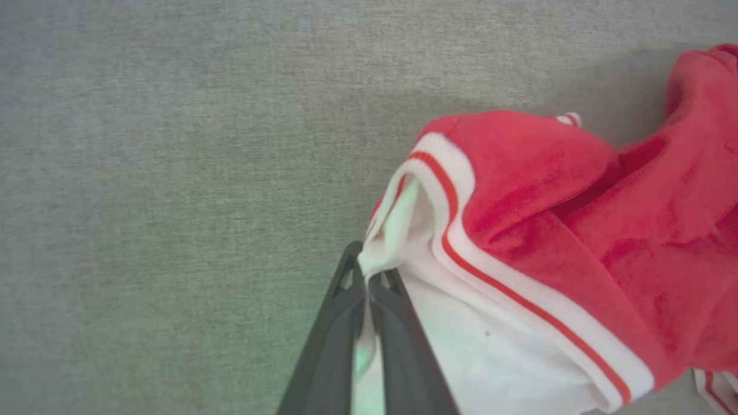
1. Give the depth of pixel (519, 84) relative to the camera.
16.3 cm.
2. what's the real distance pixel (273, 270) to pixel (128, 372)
8.3 cm.
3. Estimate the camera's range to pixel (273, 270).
14.1 cm.
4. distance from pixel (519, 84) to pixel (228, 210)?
17.1 cm.
